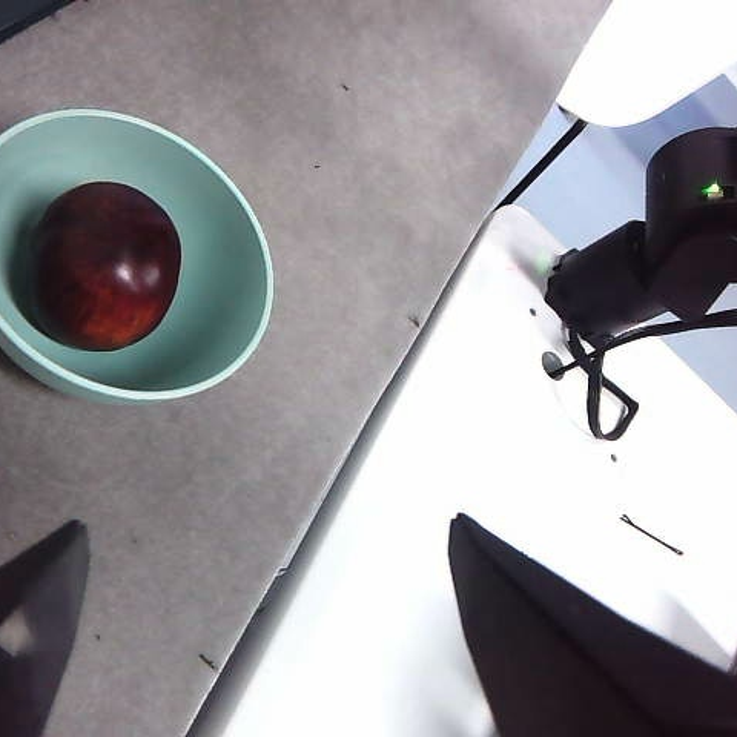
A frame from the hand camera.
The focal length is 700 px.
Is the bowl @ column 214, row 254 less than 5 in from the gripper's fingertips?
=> No
